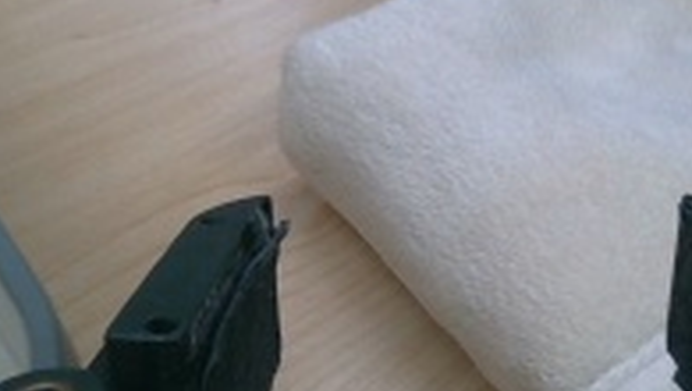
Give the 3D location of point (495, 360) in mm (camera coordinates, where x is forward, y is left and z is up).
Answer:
(181, -36, -39)

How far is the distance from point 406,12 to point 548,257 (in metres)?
0.089

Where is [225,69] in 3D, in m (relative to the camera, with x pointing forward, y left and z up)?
(0.298, 0.045, 0.048)

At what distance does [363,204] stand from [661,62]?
0.352ft

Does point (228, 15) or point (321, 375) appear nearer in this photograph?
point (321, 375)

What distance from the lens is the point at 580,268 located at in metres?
0.175

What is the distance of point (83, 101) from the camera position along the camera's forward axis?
0.286m

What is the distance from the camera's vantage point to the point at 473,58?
0.693 feet

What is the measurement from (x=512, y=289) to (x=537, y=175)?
0.095ft

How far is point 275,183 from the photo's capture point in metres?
0.261

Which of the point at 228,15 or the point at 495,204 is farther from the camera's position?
the point at 228,15

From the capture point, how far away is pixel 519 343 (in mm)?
174

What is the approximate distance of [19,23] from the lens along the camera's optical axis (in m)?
0.315

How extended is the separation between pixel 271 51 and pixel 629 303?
0.180 metres

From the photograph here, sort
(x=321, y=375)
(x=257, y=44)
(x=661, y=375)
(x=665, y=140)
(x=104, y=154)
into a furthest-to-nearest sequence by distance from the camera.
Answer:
(x=257, y=44) > (x=104, y=154) > (x=321, y=375) > (x=665, y=140) > (x=661, y=375)

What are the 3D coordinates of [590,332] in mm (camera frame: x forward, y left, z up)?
(170, -55, -31)

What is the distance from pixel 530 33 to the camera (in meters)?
0.229

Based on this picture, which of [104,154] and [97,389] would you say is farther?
[104,154]

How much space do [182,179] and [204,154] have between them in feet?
0.041

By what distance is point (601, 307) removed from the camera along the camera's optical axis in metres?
0.172

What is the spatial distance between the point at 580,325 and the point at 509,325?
0.053ft

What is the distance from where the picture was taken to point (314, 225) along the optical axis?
249mm

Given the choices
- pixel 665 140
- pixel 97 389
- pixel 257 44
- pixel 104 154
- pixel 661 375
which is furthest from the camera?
pixel 257 44
